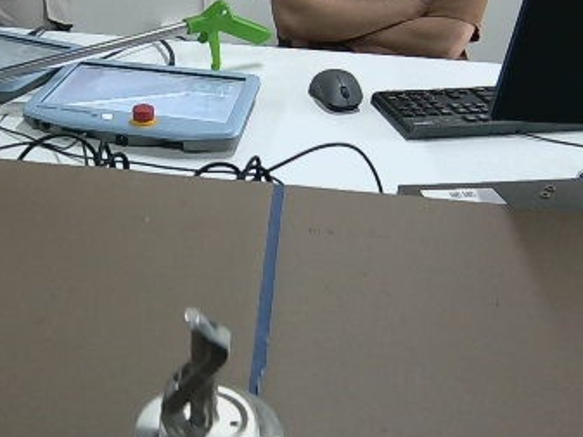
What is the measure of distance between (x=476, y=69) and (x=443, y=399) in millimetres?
932

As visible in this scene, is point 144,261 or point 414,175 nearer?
point 144,261

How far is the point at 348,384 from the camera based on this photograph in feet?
1.772

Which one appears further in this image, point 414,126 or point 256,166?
point 414,126

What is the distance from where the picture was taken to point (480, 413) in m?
0.531

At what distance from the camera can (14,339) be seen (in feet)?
1.767

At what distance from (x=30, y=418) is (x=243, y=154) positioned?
23.63 inches

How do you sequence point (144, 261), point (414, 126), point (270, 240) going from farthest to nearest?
point (414, 126)
point (270, 240)
point (144, 261)

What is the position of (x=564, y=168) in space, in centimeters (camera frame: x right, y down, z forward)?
(35.1, -6.7, 108.2)

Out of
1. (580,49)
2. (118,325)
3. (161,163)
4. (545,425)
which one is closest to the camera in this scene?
(545,425)

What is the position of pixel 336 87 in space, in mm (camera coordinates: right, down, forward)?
(66, -195, 1192)

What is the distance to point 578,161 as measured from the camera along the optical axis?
3.610 ft

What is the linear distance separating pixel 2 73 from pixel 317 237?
1.977 feet

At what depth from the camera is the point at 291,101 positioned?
1202 millimetres

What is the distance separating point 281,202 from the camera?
2.401ft

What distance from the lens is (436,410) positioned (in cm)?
52.9

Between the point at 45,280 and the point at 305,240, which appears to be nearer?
the point at 45,280

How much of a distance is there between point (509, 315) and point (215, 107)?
57.4 centimetres

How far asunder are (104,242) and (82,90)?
51.0cm

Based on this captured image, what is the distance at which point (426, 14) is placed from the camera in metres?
1.547

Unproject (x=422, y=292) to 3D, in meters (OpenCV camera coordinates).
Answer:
(0.100, 0.057, 0.636)

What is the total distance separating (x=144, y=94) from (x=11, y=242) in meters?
0.507

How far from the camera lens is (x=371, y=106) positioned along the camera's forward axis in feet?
3.952
